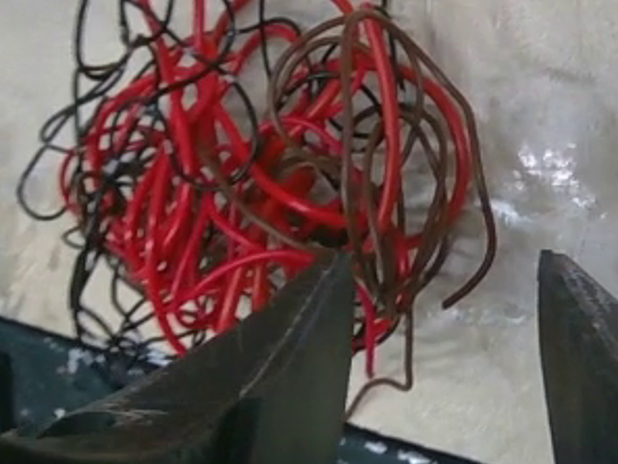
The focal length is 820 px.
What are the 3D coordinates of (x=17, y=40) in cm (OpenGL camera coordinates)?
(-10.1, 6.7, -30.2)

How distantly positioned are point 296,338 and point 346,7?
0.119m

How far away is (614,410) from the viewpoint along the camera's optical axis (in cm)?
7.7

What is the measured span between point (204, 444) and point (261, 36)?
17.6 centimetres

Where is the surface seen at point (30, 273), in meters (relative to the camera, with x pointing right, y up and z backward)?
(-0.103, -0.015, -0.330)

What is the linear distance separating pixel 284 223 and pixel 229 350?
0.096m

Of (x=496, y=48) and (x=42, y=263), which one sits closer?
(x=496, y=48)

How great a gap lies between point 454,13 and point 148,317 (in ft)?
0.499

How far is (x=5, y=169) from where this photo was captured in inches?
12.77

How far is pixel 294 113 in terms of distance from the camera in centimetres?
20.8

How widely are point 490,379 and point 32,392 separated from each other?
0.202 metres

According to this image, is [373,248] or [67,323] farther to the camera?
[67,323]

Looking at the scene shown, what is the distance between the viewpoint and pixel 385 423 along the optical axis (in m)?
0.238

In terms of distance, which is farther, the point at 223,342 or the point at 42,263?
the point at 42,263

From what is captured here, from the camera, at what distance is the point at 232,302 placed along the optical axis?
0.201 metres

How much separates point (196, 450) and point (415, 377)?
6.58 inches

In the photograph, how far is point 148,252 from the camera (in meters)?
0.209

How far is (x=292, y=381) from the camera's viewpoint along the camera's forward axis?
0.305ft

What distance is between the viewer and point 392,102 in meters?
0.178

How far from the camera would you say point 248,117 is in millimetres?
242

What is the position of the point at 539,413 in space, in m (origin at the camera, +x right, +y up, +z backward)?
(0.059, -0.046, -0.205)

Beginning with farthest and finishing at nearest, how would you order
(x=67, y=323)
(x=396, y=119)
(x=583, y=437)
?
(x=67, y=323)
(x=396, y=119)
(x=583, y=437)

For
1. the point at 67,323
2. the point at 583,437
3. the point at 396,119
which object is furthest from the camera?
the point at 67,323
